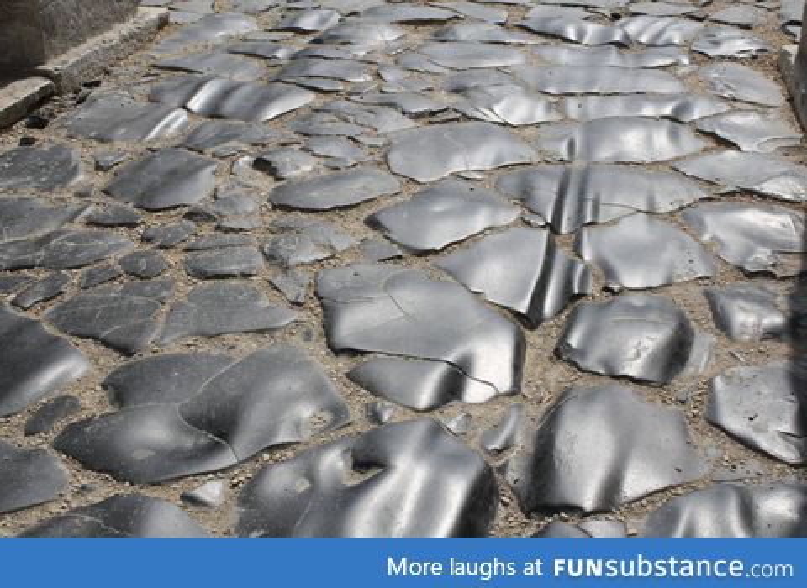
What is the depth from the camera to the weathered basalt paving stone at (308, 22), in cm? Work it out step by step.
Edges: (278, 22), (339, 20)
Actual size parallel to the image plane ≈ 28.8 cm
Size in the image = sqrt((339 - 278)^2 + (22 - 20)^2) = 61 px
Focal length ≈ 1080 px
Distance from the camera = focal length * actual size / size in the image = 1080 * 28.8 / 61 = 509.9 cm
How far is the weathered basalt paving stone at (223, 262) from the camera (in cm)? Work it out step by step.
Edges: (183, 264), (263, 260)
Actual size parallel to the image plane ≈ 22.0 cm
Size in the image = sqrt((263 - 183)^2 + (264 - 260)^2) = 80 px
Distance from the camera = focal length * actual size / size in the image = 1080 * 22.0 / 80 = 297.0 cm
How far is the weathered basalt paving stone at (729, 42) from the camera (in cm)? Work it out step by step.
Edges: (691, 44), (766, 47)
Actual size parallel to the image plane ≈ 32.4 cm
Size in the image = sqrt((766 - 691)^2 + (47 - 44)^2) = 75 px
Distance from the camera = focal length * actual size / size in the image = 1080 * 32.4 / 75 = 466.6 cm
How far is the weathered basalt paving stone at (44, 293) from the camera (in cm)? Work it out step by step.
Edges: (13, 305), (70, 277)
Actual size parallel to the image plane ≈ 17.0 cm
Size in the image = sqrt((70 - 13)^2 + (305 - 277)^2) = 64 px
Distance from the camera = focal length * actual size / size in the image = 1080 * 17.0 / 64 = 286.9 cm
